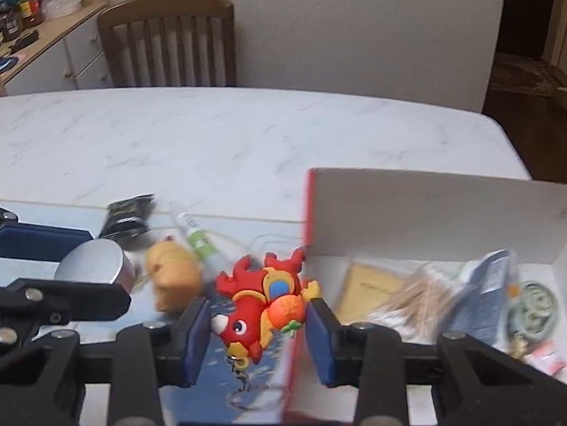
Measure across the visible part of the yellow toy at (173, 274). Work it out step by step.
Physical size ≈ 4.8 cm
Edge pixels: (150, 281), (202, 267)
Size in the image = √((202 − 150)² + (281 − 267)²) = 54 px
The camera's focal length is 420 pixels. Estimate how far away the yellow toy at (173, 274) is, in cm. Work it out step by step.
Depth = focal length × physical size / size in the image = 420 × 4.8 / 54 = 37.3 cm
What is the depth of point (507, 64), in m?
2.403
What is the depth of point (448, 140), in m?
0.544
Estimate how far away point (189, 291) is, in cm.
34.7
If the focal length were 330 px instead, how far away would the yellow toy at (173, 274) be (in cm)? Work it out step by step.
Depth = focal length × physical size / size in the image = 330 × 4.8 / 54 = 29.3 cm
